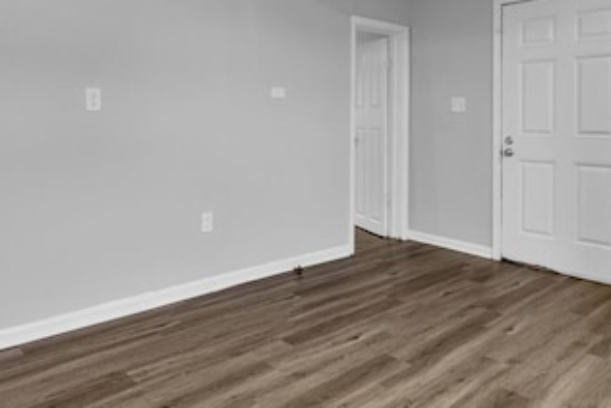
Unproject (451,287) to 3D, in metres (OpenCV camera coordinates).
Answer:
(1.00, 0.54, 3.68)

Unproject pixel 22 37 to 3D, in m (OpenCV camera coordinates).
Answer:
(-1.48, -0.87, 2.39)

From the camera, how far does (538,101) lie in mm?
3927

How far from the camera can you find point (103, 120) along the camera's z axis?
2775 millimetres

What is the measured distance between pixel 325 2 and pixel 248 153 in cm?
144

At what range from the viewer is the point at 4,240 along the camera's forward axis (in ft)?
8.28

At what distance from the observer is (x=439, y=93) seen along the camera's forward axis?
4.53 meters

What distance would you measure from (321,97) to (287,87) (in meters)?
0.38

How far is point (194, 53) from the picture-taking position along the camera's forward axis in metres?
3.11

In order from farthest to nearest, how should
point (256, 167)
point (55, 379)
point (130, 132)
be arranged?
1. point (256, 167)
2. point (130, 132)
3. point (55, 379)

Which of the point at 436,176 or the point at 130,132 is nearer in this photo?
the point at 130,132

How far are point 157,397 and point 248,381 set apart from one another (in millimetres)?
396

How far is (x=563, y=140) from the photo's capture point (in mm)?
3863

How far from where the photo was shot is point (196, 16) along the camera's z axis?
121 inches

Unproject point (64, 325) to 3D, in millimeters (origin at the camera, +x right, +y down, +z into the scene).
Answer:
(-1333, 649, 2807)

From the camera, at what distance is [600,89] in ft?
11.9

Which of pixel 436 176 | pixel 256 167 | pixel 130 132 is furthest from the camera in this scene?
pixel 436 176

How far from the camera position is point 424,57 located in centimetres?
458

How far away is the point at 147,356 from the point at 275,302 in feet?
3.13

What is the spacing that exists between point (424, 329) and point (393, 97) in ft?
8.14

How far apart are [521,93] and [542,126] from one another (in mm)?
305

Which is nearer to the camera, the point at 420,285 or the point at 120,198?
the point at 120,198

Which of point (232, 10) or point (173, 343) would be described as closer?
point (173, 343)
